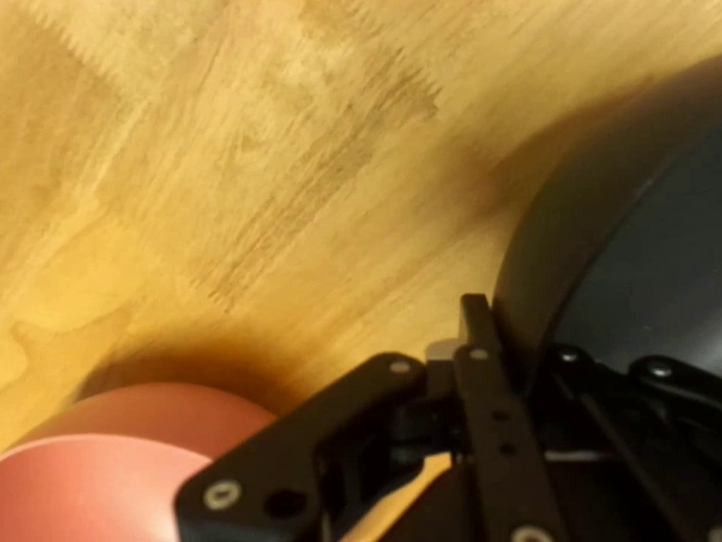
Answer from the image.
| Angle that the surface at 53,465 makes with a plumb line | 33 deg |
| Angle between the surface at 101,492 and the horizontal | 36 deg |
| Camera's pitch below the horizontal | 61 deg |
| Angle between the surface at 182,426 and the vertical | 11 deg |
